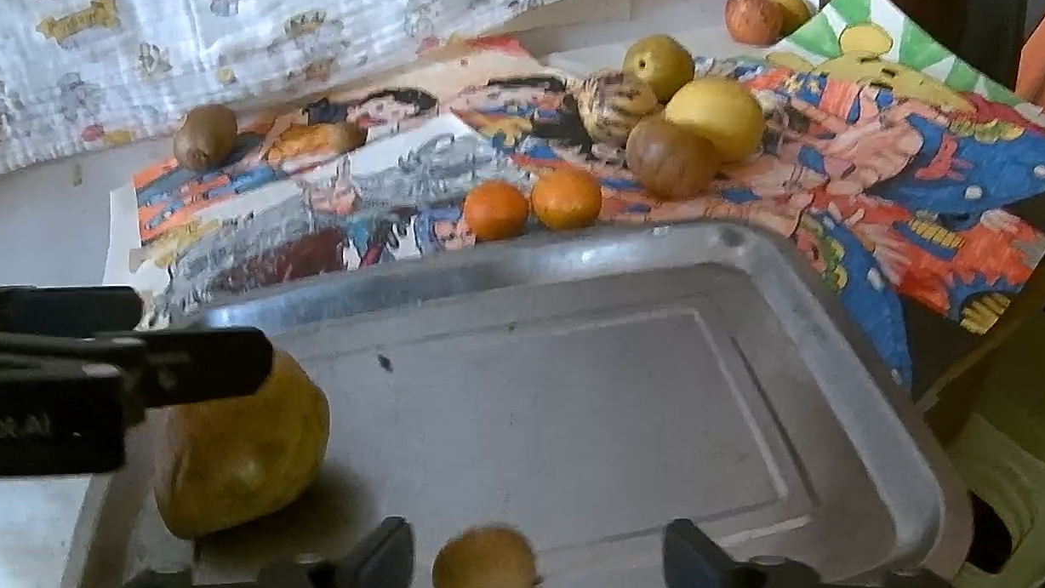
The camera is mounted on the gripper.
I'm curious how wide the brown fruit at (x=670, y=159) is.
5.1 cm.

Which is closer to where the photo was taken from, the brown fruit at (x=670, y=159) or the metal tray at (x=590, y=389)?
The metal tray.

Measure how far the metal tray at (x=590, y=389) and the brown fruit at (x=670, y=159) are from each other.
15.6 cm.

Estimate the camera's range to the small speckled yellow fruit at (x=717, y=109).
34.5 cm.

